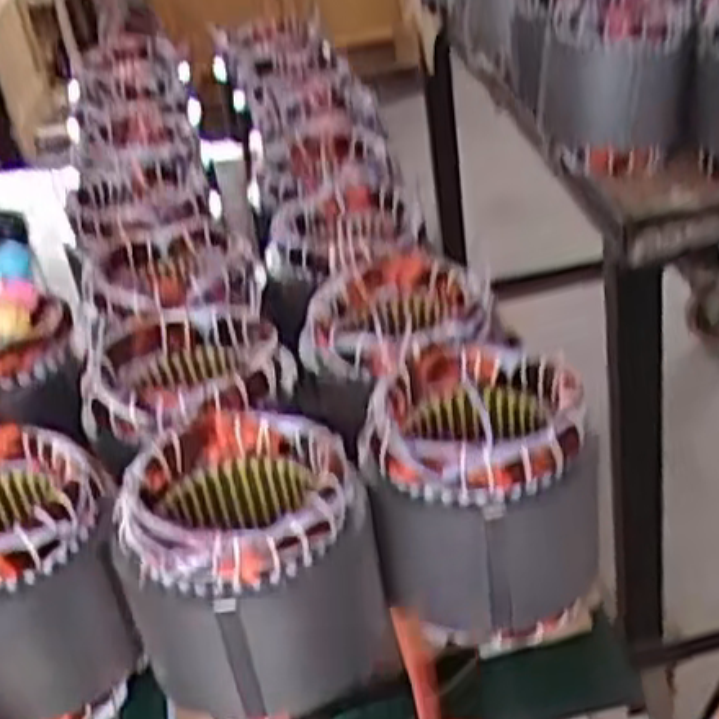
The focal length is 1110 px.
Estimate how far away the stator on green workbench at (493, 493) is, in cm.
76.0
